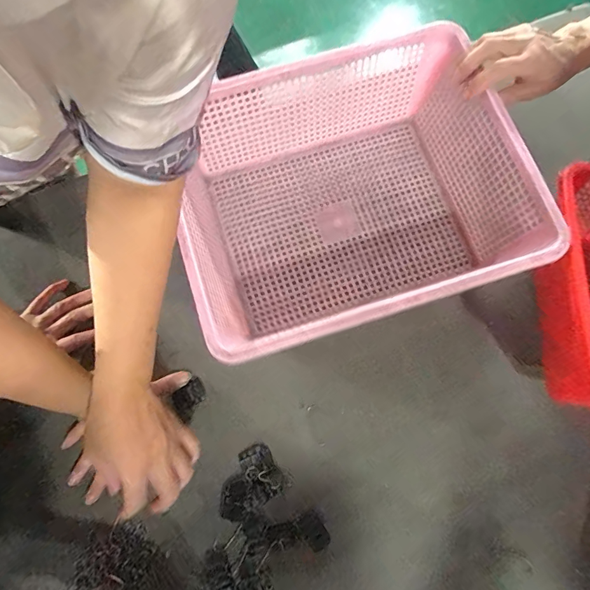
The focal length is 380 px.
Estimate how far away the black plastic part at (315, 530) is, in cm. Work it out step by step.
Edges: (302, 513), (323, 549)
Real size ~ 4.8 cm
Size in the image = sqrt((323 - 302)**2 + (549 - 513)**2) = 42 px
Depth = focal length * real size / size in the image = 380 * 4.8 / 42 = 43.4 cm
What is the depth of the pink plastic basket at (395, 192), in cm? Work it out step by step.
Edges: (177, 240), (518, 130)
Real size ~ 43.6 cm
Size in the image = sqrt((518 - 177)**2 + (240 - 130)**2) = 358 px
Depth = focal length * real size / size in the image = 380 * 43.6 / 358 = 46.3 cm
